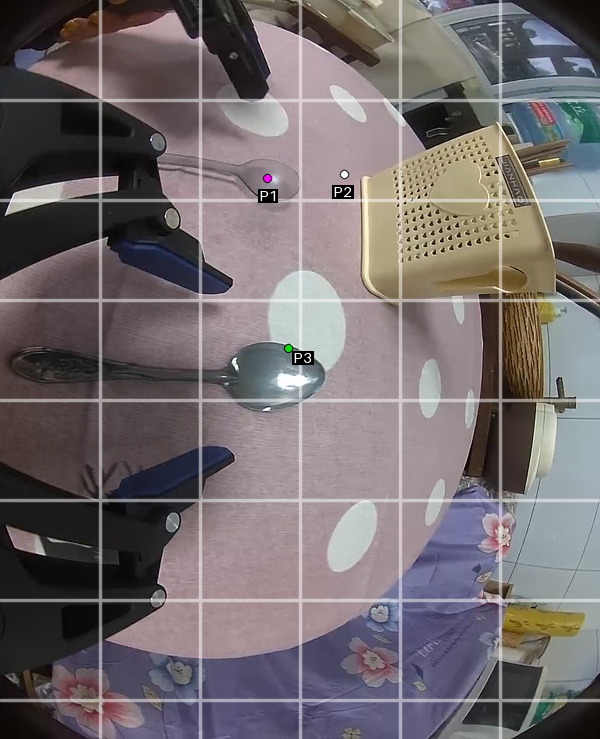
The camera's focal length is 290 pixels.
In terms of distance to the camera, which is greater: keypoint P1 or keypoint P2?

Keypoint P2.

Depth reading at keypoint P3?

Roughly 6.1 inches.

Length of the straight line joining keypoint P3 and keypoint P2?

Roughly 7.4 inches.

